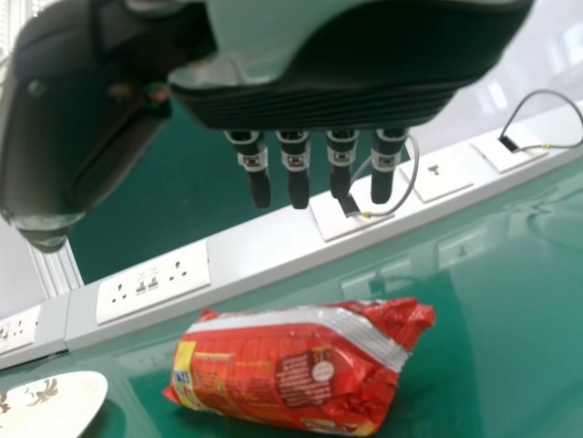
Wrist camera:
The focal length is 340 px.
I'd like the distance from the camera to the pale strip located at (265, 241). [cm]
Judging by eye, the pale strip located at (265, 241) is 50.3 cm from the camera.
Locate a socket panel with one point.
(153, 282)
